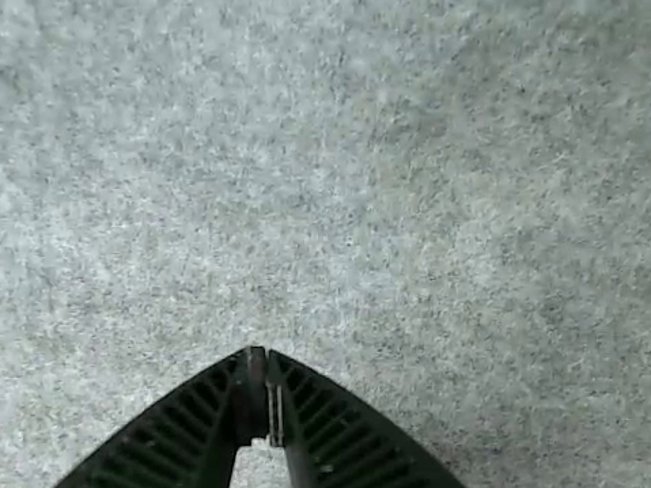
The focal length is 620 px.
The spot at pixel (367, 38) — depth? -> 6.5 inches
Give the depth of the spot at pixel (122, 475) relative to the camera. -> 3.6 inches
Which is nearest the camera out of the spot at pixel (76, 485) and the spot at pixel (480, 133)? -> The spot at pixel (76, 485)
